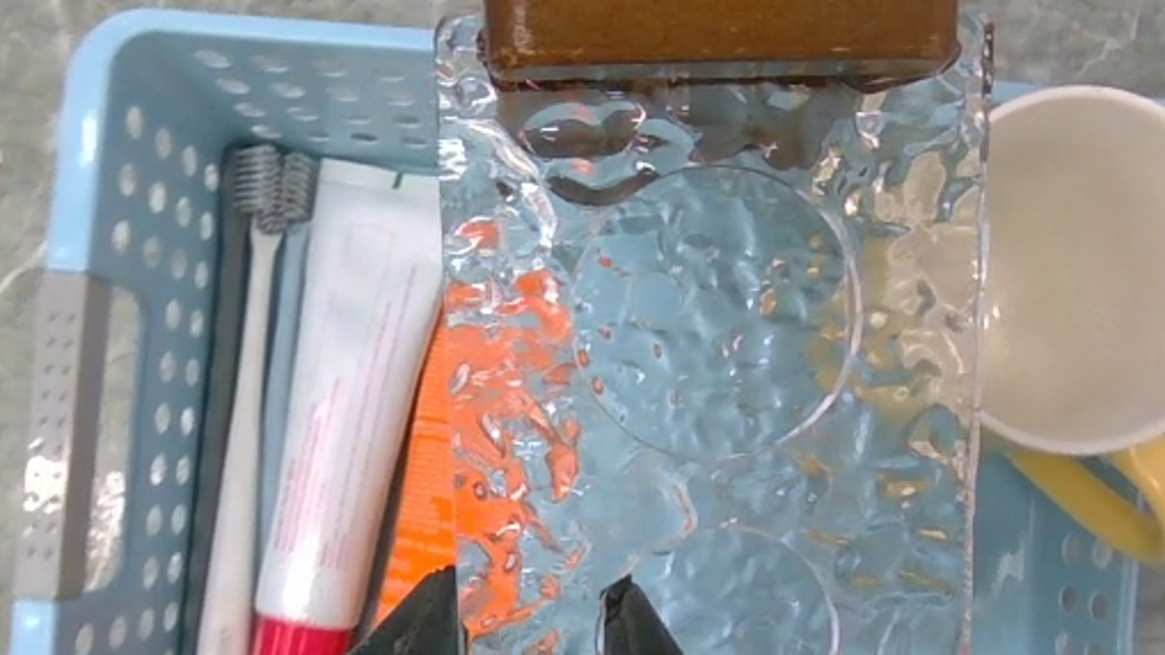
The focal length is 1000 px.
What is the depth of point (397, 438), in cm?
30.3
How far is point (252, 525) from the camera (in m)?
0.303
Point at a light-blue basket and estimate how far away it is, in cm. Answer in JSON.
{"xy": [191, 83], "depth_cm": 26.1}
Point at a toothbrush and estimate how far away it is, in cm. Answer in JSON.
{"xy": [271, 198], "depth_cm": 30.2}
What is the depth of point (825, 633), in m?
0.145
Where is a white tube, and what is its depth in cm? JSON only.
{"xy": [371, 278], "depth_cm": 30.4}
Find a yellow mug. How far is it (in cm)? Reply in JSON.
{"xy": [1120, 262], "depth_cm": 23.3}
